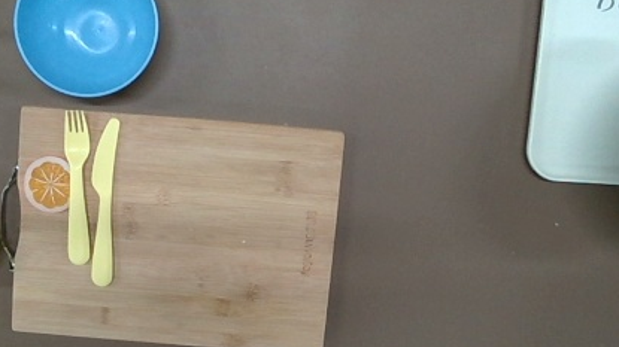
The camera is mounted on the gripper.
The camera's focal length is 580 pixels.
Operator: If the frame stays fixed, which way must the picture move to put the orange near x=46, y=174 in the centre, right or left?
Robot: right
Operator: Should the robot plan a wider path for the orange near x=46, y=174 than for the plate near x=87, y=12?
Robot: no
